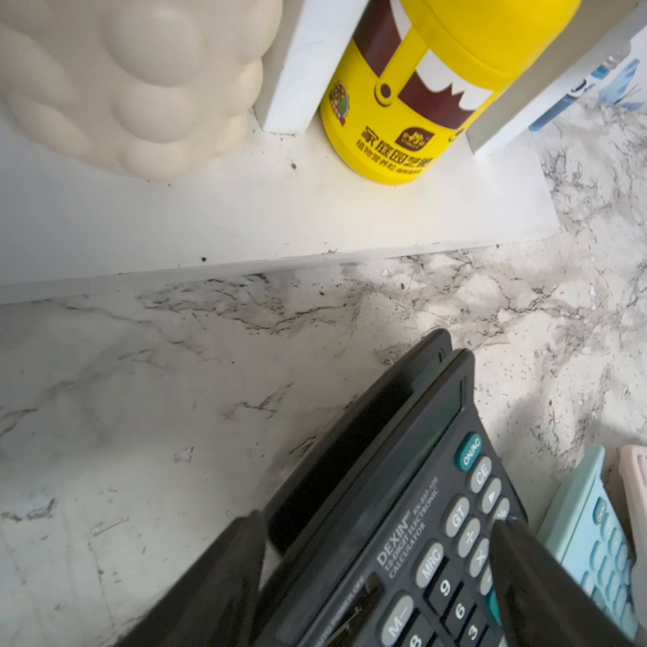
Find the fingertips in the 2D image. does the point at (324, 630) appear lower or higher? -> lower
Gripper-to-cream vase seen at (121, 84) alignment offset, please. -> left 2.9 in, then up 3.9 in
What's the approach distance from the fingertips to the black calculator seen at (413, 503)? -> 1.3 in
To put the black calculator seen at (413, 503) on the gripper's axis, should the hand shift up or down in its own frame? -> down
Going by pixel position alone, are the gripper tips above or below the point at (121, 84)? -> below
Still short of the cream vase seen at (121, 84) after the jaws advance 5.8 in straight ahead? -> no
